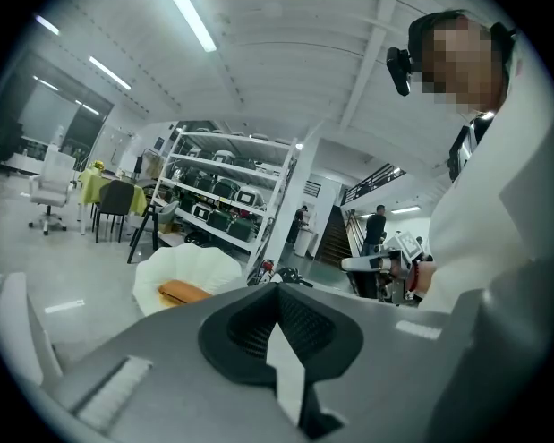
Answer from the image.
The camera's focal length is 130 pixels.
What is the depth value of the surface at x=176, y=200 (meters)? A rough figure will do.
Roughly 1.85 m
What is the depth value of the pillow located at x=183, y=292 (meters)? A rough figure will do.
Roughly 0.71 m
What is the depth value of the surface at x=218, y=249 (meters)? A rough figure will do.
Roughly 1.24 m
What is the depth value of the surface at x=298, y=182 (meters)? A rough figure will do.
Roughly 1.89 m
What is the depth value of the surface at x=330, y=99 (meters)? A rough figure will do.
Roughly 1.46 m
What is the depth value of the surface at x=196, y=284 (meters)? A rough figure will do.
Roughly 1.01 m
